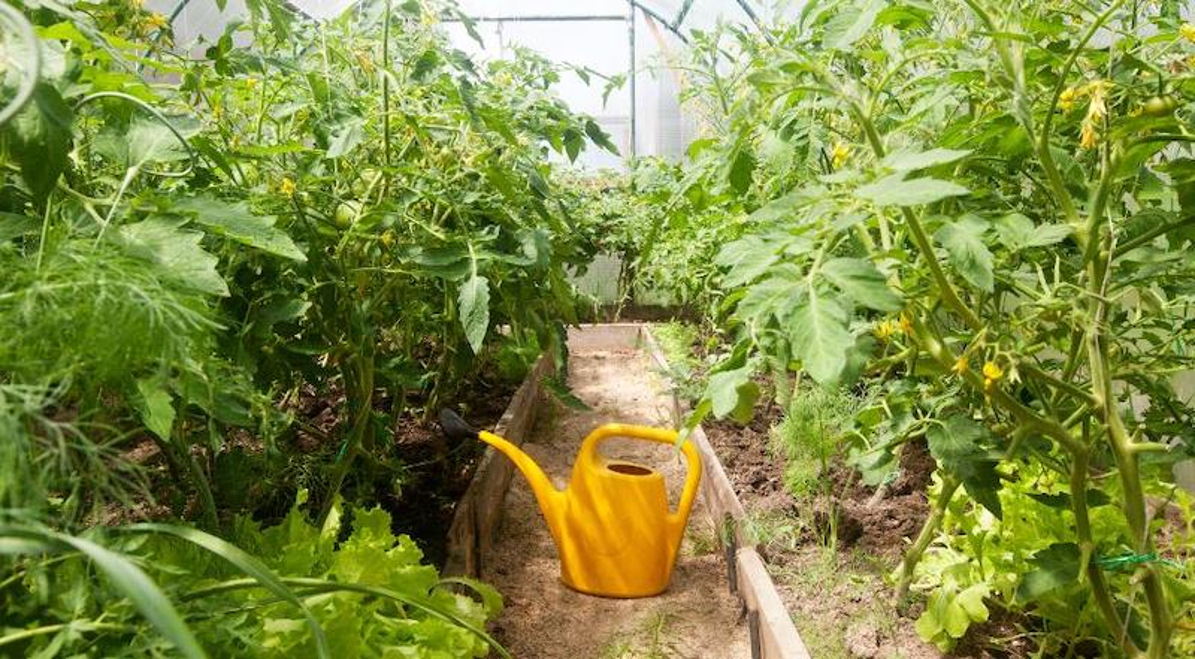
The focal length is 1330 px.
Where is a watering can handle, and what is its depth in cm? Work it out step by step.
Position in the image: (660, 440)
Edges: (608, 423), (696, 495)
Size in pixels = √((696 - 608)² + (495 - 423)²) = 114 px
Real size ≈ 21.8 cm
Depth = focal length × real size / size in pixels = 1330 × 21.8 / 114 = 254.3 cm
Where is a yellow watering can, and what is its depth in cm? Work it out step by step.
Position in the image: (607, 511)
Edges: (445, 410), (675, 559)
Size in pixels = √((675 - 445)² + (559 - 410)²) = 274 px
Real size ≈ 52.7 cm
Depth = focal length × real size / size in pixels = 1330 × 52.7 / 274 = 255.8 cm
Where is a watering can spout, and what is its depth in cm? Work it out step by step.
Position in the image: (519, 459)
Edges: (441, 410), (563, 508)
Size in pixels = √((563 - 441)² + (508 - 410)²) = 156 px
Real size ≈ 30.5 cm
Depth = focal length × real size / size in pixels = 1330 × 30.5 / 156 = 260.0 cm
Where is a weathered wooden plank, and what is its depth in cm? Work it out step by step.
Position in the image: (492, 480)
Edges: (454, 574), (544, 356)
Size in pixels = √((544 - 454)² + (574 - 356)²) = 236 px
Real size ≈ 48.8 cm
Depth = focal length × real size / size in pixels = 1330 × 48.8 / 236 = 275.0 cm
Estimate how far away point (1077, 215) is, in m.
1.633
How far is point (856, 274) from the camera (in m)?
1.442
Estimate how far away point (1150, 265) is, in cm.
168.4
